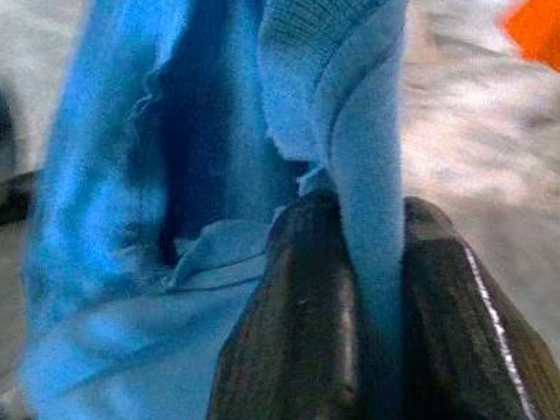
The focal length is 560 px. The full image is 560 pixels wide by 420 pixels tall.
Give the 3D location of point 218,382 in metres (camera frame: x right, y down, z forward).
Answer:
(-0.007, 0.019, 0.061)

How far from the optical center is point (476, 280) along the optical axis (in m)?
0.063

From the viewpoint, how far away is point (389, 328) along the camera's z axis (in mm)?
66

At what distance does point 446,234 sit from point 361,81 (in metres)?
0.021

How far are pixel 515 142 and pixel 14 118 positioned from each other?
0.798m

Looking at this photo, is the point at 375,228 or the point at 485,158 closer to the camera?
the point at 375,228

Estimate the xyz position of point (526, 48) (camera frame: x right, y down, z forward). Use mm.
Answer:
(330, -216, 717)

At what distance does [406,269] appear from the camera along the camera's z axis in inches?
2.59

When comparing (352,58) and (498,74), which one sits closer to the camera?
(352,58)

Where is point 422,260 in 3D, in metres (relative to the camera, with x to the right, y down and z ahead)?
(0.017, 0.006, 0.065)

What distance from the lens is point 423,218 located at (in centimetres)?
7.0

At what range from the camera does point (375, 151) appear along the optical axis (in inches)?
2.62

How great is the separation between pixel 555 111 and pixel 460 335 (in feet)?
3.543

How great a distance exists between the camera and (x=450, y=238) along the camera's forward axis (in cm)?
6.7

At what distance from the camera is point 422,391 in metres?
0.060

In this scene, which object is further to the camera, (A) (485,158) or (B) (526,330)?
(A) (485,158)

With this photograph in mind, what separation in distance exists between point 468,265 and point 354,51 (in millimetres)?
29

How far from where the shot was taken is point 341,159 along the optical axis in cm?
6.8

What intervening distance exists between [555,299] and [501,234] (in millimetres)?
137

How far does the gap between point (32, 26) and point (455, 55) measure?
2.347 feet

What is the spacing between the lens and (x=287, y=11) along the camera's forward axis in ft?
0.228
